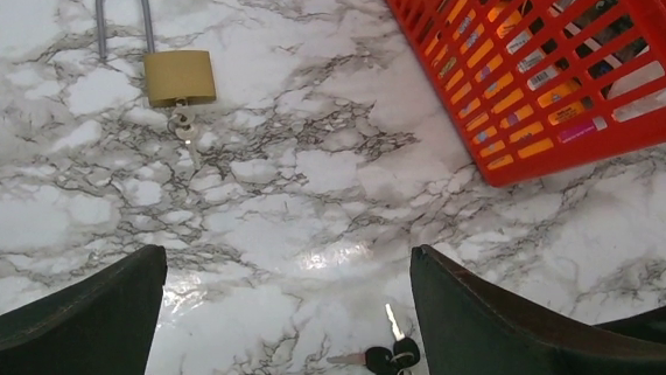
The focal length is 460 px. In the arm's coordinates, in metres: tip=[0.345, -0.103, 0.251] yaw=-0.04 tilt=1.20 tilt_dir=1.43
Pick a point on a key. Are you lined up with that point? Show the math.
Key: at (377, 359)
Going straight down, the gripper lands at: (229, 309)
Error right in the picture: about 0.122 m
Error up in the picture: about -0.039 m
Picture right, in the arm's axes = (cos(yaw), sin(yaw)) = (cos(-0.04), sin(-0.04)) = (0.999, -0.040)
Picture up, in the arm's axes = (-sin(yaw), cos(yaw)) = (0.040, 0.999)
Move = error right * picture right + error up * picture up = 0.122 * (0.999, -0.040) + (-0.039) * (0.040, 0.999) = (0.120, -0.044) m
New position = tip + move = (0.345, -0.103) + (0.120, -0.044) = (0.465, -0.147) m
Distance to move = sqrt(0.120^2 + (-0.044)^2) = 0.128 m
Lined up (within 0.02 m)? 0.128 >= 0.02, so no
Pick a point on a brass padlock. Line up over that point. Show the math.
Brass padlock: at (177, 75)
Going straight down, the gripper lands at: (229, 309)
Error right in the picture: about -0.055 m
Error up in the picture: about 0.192 m
Picture right, in the arm's axes = (cos(yaw), sin(yaw)) = (cos(-0.04), sin(-0.04)) = (0.999, -0.040)
Picture up, in the arm's axes = (-sin(yaw), cos(yaw)) = (0.040, 0.999)
Move = error right * picture right + error up * picture up = -0.055 * (0.999, -0.040) + 0.192 * (0.040, 0.999) = (-0.047, 0.194) m
New position = tip + move = (0.345, -0.103) + (-0.047, 0.194) = (0.298, 0.091) m
Distance to move = sqrt((-0.047)^2 + 0.194^2) = 0.200 m
Lined up before the move (within 0.02 m)? 0.200 >= 0.02, so no
